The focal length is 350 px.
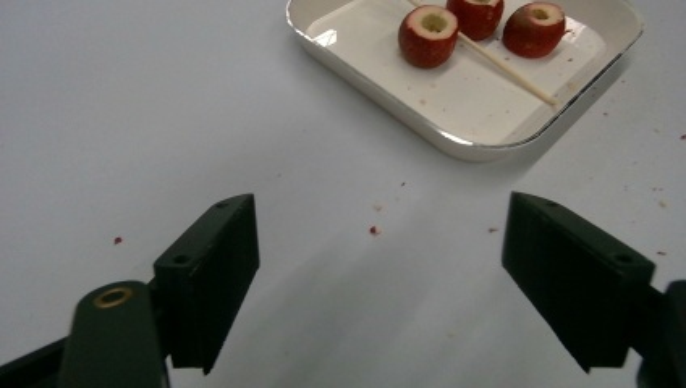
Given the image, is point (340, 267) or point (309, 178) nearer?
point (340, 267)

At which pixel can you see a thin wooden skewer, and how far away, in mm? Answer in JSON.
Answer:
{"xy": [505, 68], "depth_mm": 184}

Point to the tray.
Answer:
(453, 136)

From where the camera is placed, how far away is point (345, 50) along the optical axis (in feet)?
0.639

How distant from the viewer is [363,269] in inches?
5.19

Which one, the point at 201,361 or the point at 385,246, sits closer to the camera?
the point at 201,361

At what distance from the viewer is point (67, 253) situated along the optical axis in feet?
0.446

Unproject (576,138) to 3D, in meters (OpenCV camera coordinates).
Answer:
(0.110, -0.026, 0.164)

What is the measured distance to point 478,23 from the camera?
18.6 cm

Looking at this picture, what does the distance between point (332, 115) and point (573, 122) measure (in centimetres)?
11.8

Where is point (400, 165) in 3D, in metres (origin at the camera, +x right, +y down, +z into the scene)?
(0.025, -0.013, 0.157)

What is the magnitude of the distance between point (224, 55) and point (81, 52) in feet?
0.272

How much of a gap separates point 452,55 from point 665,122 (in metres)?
0.108

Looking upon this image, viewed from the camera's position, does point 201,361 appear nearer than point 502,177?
Yes

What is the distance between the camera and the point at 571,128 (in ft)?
0.550

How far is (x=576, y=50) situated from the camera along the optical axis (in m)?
0.194

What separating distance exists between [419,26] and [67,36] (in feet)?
0.674

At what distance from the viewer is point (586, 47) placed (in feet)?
0.642

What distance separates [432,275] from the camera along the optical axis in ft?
0.427
